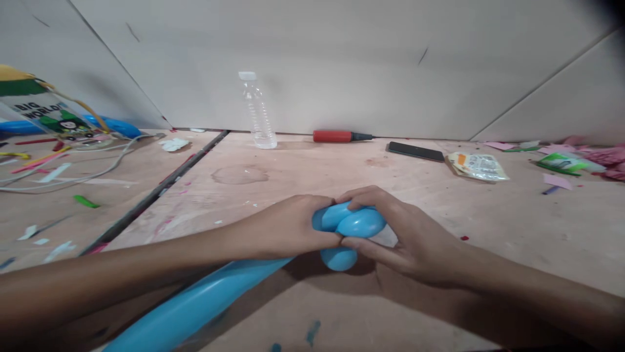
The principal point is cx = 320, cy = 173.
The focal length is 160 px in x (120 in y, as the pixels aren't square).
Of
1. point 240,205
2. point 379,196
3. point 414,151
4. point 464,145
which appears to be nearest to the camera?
point 379,196

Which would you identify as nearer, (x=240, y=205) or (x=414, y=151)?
(x=240, y=205)

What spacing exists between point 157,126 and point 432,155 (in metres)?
0.888

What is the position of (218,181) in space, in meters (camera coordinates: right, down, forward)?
(-0.215, 0.022, 0.334)

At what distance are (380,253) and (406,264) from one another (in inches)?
0.98

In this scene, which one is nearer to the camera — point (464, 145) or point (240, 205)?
point (240, 205)

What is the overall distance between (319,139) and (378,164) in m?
0.209

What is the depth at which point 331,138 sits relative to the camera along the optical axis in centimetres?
50.4

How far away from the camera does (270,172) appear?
0.373 meters

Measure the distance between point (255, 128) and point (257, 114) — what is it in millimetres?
53

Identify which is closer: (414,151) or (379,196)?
(379,196)

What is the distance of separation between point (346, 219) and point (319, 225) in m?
0.033

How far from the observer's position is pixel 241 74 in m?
0.313

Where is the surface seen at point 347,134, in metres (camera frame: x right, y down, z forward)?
(0.087, -0.168, 0.502)

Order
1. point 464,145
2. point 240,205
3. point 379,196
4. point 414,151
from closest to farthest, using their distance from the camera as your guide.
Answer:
point 379,196 < point 240,205 < point 414,151 < point 464,145

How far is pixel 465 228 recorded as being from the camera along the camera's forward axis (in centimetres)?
28.5

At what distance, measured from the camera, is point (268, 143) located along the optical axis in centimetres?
45.3

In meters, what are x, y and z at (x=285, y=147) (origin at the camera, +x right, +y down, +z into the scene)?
(-0.106, -0.107, 0.476)

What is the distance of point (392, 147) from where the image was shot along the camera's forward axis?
1.723ft

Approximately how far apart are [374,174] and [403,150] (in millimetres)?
208

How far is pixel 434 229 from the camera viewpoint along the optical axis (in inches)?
5.93

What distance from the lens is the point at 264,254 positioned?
0.138 meters

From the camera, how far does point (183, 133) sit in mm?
500
